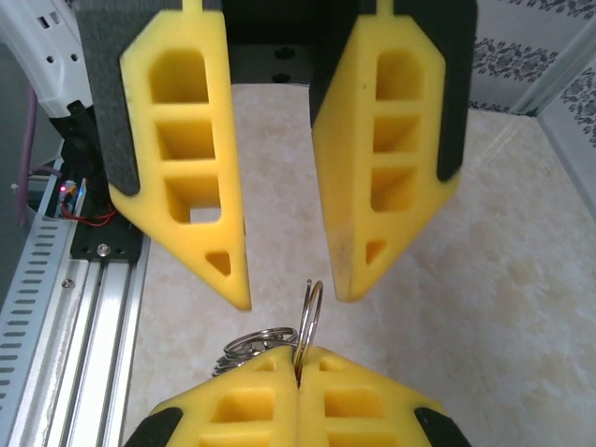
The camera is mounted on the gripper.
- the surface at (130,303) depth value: 15 in.
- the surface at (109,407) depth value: 13 in.
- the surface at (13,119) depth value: 19 in.
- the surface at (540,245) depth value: 22 in.
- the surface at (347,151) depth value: 3 in.
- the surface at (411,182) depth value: 3 in.
